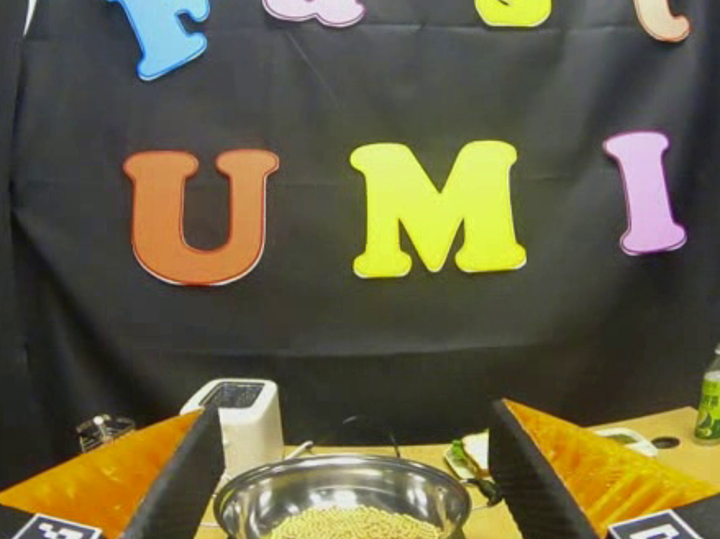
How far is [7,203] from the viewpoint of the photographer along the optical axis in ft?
2.981

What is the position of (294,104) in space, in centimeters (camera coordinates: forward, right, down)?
(101.6, -13.6, -38.2)

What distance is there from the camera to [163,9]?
3.295 ft

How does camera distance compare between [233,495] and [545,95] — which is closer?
[233,495]

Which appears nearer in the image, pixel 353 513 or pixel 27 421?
pixel 353 513

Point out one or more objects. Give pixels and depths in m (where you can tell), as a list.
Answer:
- white appliance [243,413]: 0.686 m
- thin wire handle [356,431]
- green bottle [715,392]: 0.671 m
- steel pot [343,515]: 0.555 m
- glass jar [104,431]

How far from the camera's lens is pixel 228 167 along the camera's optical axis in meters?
0.991

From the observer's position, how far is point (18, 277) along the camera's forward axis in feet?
3.013

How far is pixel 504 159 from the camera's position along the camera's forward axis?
1005 mm

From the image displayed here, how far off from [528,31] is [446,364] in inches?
32.46

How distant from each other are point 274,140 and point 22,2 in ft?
2.584

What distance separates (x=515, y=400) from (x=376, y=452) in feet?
0.962

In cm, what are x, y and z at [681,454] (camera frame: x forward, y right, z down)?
(68.9, 51.0, 36.7)

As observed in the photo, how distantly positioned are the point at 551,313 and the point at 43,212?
1.063 meters

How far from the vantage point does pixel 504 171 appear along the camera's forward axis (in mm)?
1005

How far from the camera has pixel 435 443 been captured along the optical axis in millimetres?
981

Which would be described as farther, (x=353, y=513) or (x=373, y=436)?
(x=373, y=436)

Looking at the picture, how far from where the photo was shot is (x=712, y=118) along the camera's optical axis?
3.112 ft
